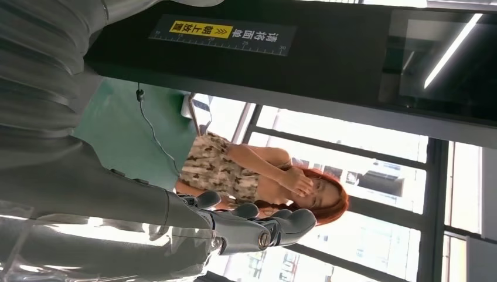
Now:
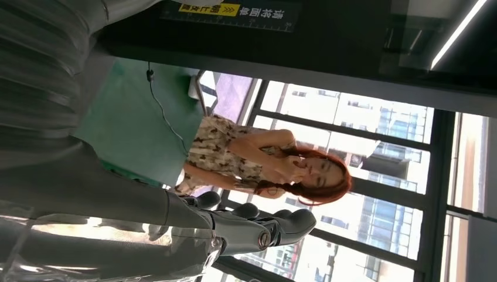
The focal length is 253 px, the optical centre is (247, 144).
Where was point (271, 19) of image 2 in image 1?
[264, 42]
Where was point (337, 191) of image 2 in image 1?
[334, 211]
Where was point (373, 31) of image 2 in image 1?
[371, 57]
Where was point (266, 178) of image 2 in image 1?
[261, 198]
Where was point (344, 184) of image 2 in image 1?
[340, 204]
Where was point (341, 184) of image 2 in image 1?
[337, 204]
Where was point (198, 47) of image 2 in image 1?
[188, 69]
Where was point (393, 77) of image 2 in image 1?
[394, 106]
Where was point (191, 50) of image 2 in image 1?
[180, 72]
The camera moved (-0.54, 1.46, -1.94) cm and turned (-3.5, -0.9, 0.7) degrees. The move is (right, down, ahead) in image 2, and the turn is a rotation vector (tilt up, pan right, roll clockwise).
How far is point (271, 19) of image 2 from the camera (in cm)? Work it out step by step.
In image 1: (264, 42)
Lens distortion: small
Corrected for the turn = (264, 42) rotated by (3.5, 0.9, -0.7) degrees = (267, 23)
Disparity in x = 267 - 271 = -4 px, too small to triangulate
Depth: about 29.0 cm
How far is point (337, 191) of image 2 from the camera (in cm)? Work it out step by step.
In image 1: (334, 211)
Lens distortion: small
Corrected for the turn = (334, 211) rotated by (3.5, 0.9, -0.7) degrees = (338, 194)
Disparity in y = 194 - 191 = 3 px, too small to triangulate
Depth: about 92.0 cm
